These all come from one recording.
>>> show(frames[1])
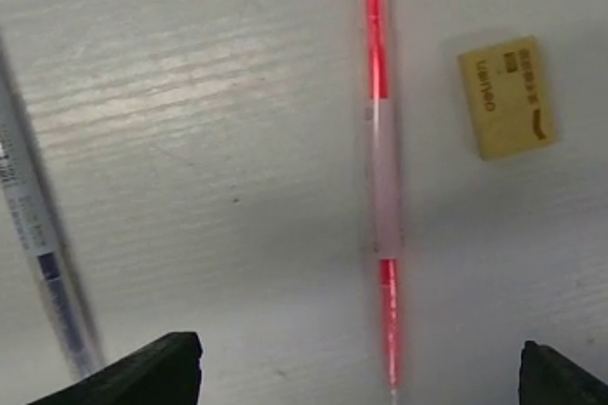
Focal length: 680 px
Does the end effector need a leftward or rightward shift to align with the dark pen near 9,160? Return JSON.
{"result": "left"}
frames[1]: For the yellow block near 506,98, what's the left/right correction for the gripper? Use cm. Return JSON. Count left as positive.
{"left_cm": -4.1}
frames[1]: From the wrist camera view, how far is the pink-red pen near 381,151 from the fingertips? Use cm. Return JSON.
{"result_cm": 8.3}
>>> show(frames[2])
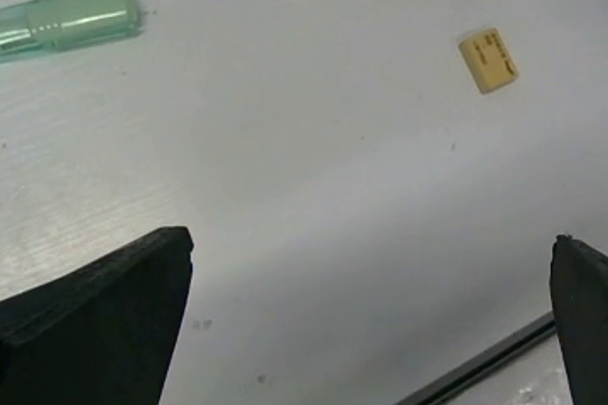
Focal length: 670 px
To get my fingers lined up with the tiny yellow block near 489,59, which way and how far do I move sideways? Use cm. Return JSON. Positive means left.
{"left_cm": -5.9}
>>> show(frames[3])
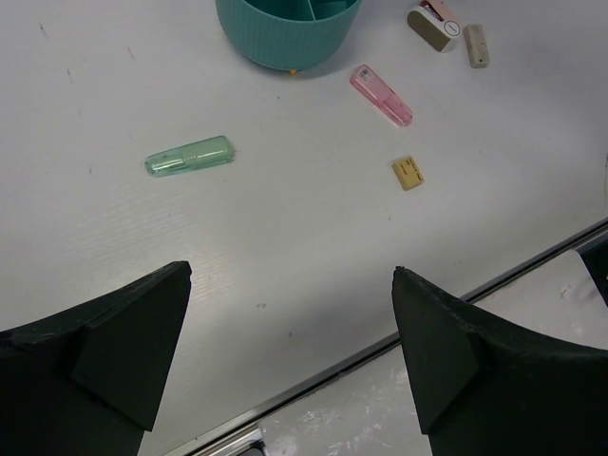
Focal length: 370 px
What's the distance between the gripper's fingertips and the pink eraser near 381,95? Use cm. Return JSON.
{"result_cm": 33.1}
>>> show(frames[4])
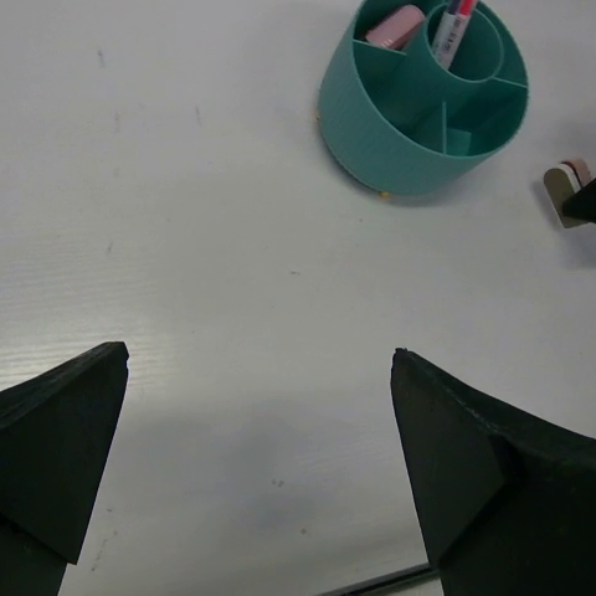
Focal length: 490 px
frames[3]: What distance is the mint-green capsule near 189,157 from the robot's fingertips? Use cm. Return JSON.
{"result_cm": 25.8}
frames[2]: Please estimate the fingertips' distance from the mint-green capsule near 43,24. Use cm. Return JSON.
{"result_cm": 24.5}
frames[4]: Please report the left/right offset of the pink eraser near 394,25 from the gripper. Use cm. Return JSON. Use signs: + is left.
{"left_cm": -9.5}
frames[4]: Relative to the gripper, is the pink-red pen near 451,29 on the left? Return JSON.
{"result": false}
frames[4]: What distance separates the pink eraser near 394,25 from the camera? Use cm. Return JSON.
{"result_cm": 37.5}
